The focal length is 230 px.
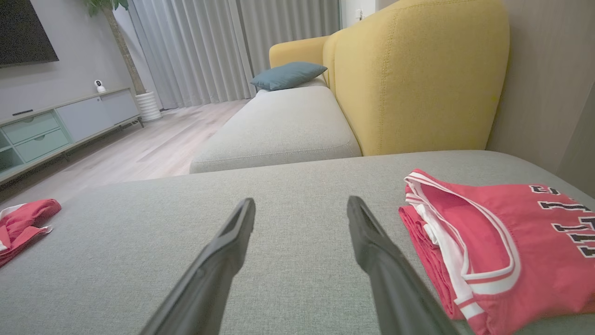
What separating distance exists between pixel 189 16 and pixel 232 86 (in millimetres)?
1066

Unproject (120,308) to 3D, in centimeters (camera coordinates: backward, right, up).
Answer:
(-25.3, -20.3, -14.0)

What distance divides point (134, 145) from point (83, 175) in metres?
0.606

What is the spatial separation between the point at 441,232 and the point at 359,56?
637 mm

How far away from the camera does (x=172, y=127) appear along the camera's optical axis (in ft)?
8.726

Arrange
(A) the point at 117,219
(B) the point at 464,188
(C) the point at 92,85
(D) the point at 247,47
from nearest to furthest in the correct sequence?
1. (B) the point at 464,188
2. (A) the point at 117,219
3. (C) the point at 92,85
4. (D) the point at 247,47

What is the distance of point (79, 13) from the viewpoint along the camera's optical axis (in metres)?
2.403

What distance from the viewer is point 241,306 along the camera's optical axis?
23.5 centimetres

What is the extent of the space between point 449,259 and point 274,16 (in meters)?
3.891

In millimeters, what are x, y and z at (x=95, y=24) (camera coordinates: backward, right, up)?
(-2616, -2458, 1963)

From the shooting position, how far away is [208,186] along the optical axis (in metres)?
0.463

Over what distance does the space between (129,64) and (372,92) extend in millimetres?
3614

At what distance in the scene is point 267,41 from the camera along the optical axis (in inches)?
131.80

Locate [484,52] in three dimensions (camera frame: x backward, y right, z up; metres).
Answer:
(-0.476, 0.402, 0.290)

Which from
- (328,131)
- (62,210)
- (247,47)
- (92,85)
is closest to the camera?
(62,210)

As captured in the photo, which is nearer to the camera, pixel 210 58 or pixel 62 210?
pixel 62 210

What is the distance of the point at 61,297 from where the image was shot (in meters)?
0.276

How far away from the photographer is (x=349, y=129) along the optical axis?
0.808m

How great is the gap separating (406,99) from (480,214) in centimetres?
37.3

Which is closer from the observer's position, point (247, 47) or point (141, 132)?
point (141, 132)

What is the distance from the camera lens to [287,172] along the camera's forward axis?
470 mm

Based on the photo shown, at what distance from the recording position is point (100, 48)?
2.689 meters

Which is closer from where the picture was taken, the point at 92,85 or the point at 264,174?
the point at 264,174
